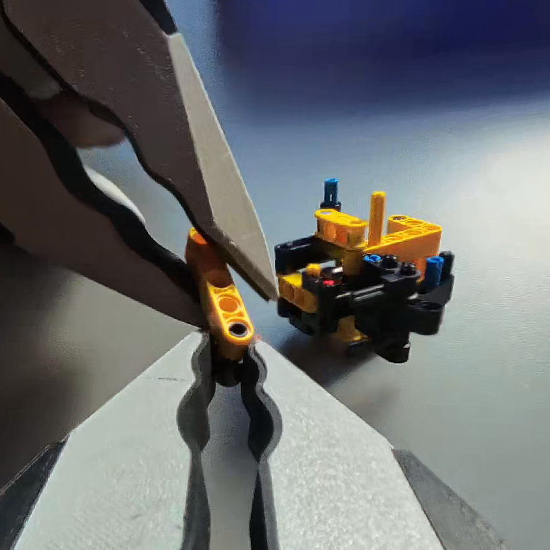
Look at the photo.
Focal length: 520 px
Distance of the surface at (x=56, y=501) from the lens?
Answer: ~0.074 meters
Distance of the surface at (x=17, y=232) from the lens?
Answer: ~0.138 meters
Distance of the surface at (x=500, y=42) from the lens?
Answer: ~0.312 meters
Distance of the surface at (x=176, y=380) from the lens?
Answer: ~0.110 meters
